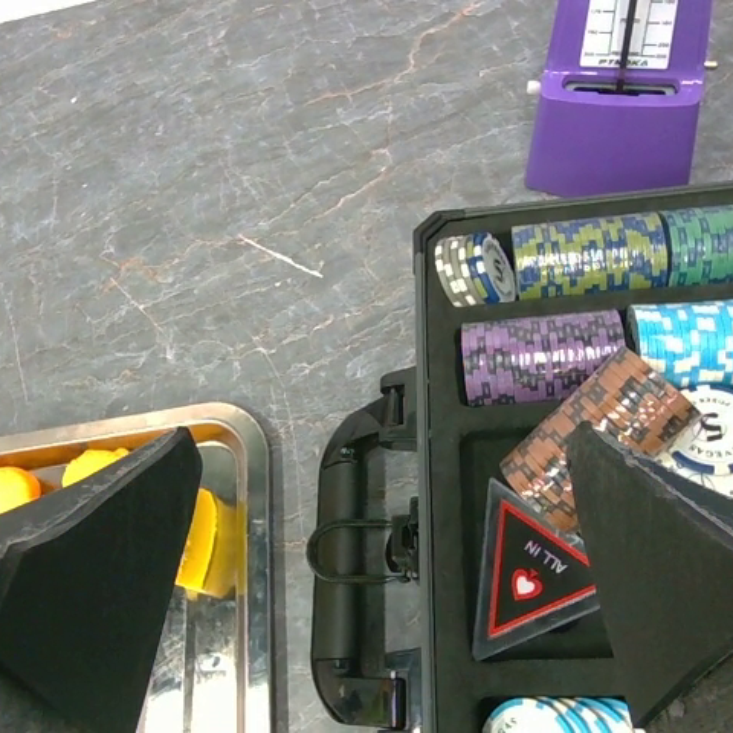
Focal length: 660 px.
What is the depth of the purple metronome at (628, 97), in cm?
32.2
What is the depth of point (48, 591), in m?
0.082
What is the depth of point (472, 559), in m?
0.265
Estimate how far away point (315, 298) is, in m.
0.392
